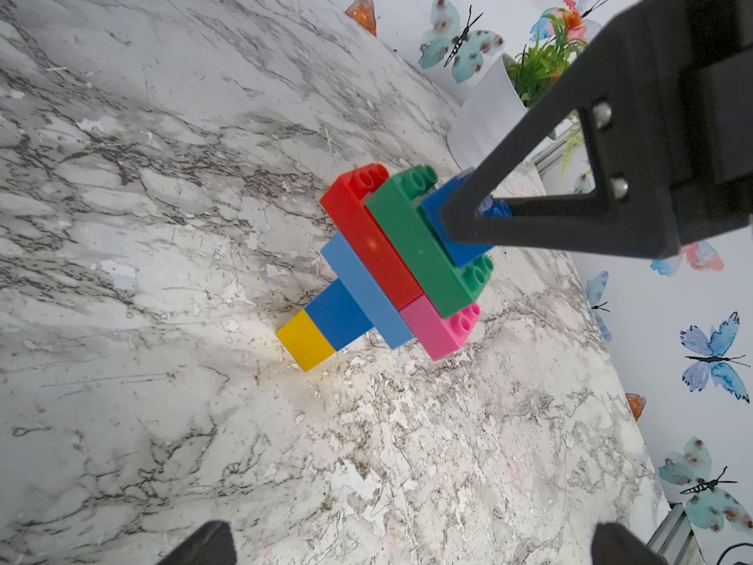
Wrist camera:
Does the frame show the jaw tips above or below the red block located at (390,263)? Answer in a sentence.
The jaw tips appear below the red block located at (390,263) in the frame.
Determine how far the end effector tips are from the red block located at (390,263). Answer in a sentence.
It's 4.3 inches.
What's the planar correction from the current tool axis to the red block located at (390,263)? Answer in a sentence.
Go 0.3 inches to the left and 1.3 inches up.
